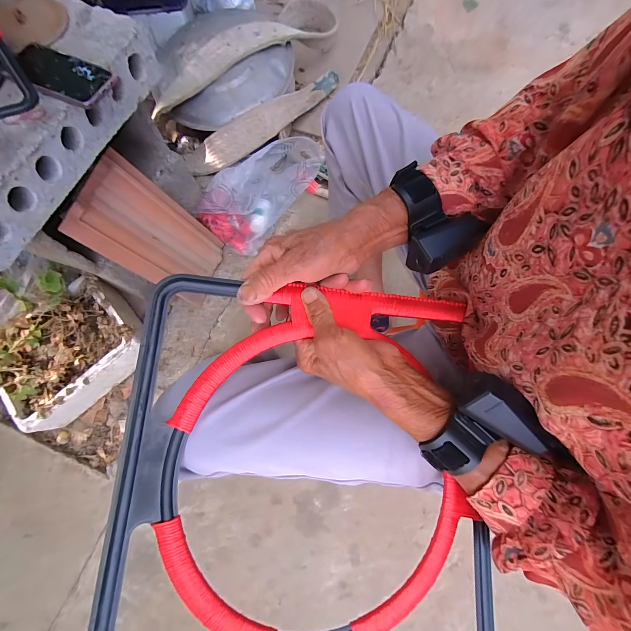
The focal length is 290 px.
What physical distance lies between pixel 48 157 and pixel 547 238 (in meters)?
0.662

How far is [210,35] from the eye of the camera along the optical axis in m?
0.877

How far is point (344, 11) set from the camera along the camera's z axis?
3.868 ft

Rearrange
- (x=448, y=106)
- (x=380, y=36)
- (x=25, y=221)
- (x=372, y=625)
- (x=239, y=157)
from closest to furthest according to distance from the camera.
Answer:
(x=372, y=625) → (x=25, y=221) → (x=239, y=157) → (x=448, y=106) → (x=380, y=36)

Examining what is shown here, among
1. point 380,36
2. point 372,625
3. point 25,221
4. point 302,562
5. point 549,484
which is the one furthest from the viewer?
point 380,36

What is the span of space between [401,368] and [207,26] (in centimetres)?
123.1

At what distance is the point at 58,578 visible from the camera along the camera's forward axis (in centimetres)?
62.4

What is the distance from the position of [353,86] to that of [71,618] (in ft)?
3.784

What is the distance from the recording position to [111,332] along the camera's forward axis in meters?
0.689

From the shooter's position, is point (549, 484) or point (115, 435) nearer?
point (549, 484)

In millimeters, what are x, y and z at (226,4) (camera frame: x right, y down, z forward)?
(-324, -1133, 1043)

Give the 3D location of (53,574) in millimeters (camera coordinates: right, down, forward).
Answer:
(-574, 566, 627)

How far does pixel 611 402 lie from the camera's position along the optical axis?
0.503 feet

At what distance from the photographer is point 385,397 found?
233mm

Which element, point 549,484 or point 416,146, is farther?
point 416,146

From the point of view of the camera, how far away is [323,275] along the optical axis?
0.853 ft

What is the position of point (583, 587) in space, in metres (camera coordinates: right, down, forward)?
(0.180, 0.183, 0.193)

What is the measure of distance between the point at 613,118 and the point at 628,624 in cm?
30.5

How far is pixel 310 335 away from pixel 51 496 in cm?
82.9

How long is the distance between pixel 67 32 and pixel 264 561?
3.513 ft

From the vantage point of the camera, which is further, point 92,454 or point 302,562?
point 92,454

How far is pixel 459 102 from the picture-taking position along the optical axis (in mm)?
1038

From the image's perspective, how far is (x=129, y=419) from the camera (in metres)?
0.231
